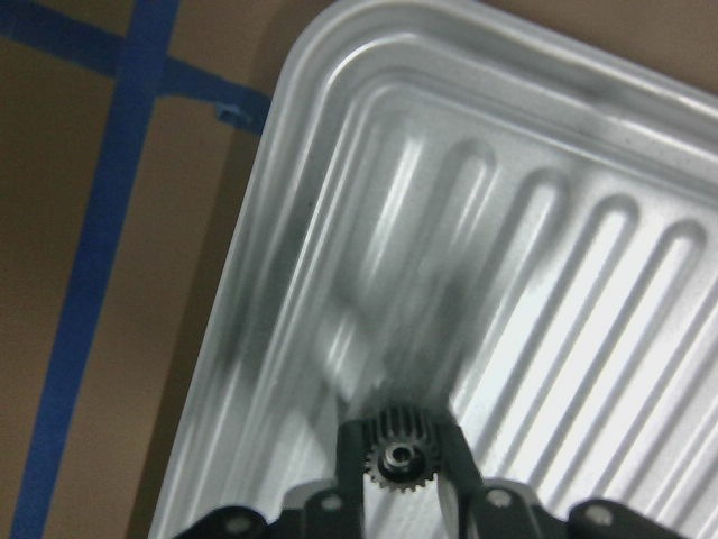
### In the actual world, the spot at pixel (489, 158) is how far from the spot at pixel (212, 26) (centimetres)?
7.3cm

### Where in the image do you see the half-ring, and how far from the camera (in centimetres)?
not found

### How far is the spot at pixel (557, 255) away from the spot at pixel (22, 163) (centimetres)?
13.8cm

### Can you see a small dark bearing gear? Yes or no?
yes

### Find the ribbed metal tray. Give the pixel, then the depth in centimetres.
(537, 225), 13.4cm

